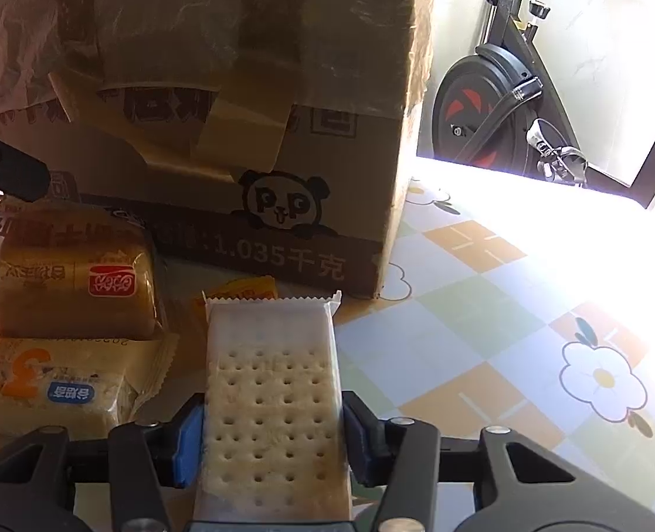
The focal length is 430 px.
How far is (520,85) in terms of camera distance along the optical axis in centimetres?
93.8

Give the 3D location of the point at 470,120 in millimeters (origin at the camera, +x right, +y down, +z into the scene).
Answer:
(420, -420, 1172)

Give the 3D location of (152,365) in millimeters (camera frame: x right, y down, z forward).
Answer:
(-70, 40, 163)

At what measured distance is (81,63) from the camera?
7.48 inches

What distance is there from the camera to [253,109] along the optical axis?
15.5 centimetres

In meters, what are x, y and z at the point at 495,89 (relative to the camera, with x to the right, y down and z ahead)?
(0.454, -0.468, 1.038)

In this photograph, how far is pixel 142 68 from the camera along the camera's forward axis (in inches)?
7.33

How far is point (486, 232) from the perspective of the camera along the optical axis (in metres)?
0.308

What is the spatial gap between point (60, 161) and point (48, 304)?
0.395ft

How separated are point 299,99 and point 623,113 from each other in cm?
116.6

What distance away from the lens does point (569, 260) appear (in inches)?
11.34

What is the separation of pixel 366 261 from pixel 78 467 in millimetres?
168

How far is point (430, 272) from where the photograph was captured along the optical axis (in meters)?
0.259

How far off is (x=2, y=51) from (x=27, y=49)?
29 mm

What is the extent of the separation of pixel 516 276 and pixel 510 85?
923mm

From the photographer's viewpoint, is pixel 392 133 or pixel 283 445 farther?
pixel 392 133

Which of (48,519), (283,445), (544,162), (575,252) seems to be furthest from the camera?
(544,162)

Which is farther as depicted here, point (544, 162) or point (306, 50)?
point (544, 162)

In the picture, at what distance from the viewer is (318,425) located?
0.371 feet

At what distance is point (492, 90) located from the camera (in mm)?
1047

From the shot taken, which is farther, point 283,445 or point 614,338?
point 614,338

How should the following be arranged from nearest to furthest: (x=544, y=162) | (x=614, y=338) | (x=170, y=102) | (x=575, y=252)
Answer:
(x=170, y=102)
(x=614, y=338)
(x=575, y=252)
(x=544, y=162)

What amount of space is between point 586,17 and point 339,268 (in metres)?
1.281
